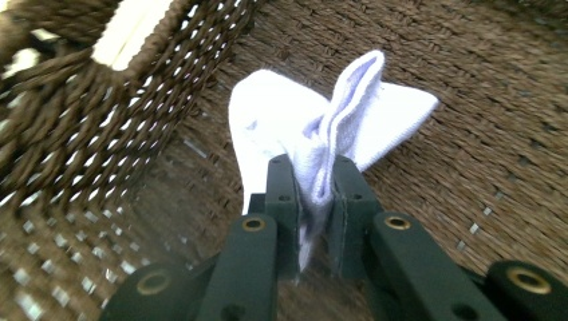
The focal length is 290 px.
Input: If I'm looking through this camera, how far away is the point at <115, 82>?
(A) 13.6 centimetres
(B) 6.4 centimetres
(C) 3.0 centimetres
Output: (A)
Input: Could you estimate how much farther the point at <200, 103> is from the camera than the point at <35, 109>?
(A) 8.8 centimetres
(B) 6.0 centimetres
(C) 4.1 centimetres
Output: (A)
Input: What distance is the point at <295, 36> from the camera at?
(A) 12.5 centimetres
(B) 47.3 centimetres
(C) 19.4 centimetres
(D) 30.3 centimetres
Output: (C)
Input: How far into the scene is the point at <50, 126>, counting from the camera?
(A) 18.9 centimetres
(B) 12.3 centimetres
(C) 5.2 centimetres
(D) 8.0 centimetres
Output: (B)
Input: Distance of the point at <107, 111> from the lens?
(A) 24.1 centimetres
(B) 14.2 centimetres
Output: (B)
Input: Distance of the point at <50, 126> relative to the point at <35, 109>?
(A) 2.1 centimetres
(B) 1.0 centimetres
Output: (B)
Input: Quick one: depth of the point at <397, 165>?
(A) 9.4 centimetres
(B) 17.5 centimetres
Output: (B)
